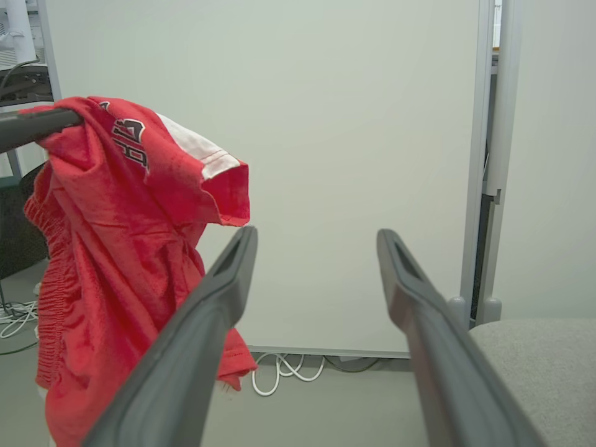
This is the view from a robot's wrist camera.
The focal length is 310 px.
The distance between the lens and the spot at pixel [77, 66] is 73.4cm.
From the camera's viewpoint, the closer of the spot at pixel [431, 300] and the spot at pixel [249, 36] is the spot at pixel [431, 300].
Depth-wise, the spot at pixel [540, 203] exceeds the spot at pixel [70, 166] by 43.5cm.
